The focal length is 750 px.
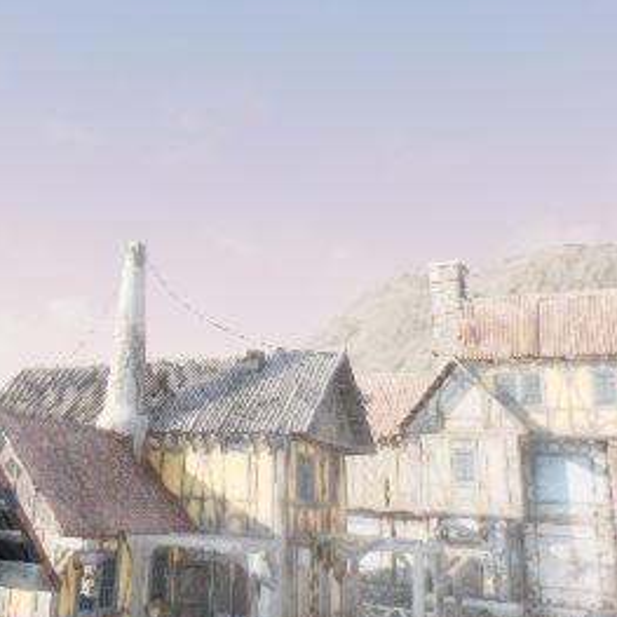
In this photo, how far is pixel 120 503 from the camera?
2006 cm

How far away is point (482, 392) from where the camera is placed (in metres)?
31.5

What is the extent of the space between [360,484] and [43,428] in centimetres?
1747

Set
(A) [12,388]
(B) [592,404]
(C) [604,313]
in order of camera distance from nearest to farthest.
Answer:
(A) [12,388] → (B) [592,404] → (C) [604,313]

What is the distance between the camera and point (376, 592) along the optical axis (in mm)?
32666

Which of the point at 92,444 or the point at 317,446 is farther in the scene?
the point at 317,446

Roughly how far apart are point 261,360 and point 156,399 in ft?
12.5

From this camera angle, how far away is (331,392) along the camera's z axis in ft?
85.0

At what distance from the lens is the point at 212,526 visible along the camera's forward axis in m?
22.4

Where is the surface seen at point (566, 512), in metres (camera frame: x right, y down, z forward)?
(9.10, 7.52, 30.34)

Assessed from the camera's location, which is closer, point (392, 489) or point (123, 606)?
point (123, 606)

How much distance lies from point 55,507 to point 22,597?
2128 millimetres

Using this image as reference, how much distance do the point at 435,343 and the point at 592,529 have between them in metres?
9.22

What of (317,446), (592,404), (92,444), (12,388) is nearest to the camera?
(92,444)

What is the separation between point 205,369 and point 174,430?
3763mm

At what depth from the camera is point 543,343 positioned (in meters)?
31.7

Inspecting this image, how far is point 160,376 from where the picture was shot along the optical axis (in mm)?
26511

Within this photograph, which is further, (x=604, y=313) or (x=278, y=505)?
(x=604, y=313)

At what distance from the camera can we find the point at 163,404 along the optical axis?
24.6 meters

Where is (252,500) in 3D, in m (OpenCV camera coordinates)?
(-1.81, 5.62, 22.17)

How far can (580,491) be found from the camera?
3037 cm

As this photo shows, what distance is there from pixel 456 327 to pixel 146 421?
1605 centimetres

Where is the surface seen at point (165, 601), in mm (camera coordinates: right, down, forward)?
(-4165, 8299, 21119)
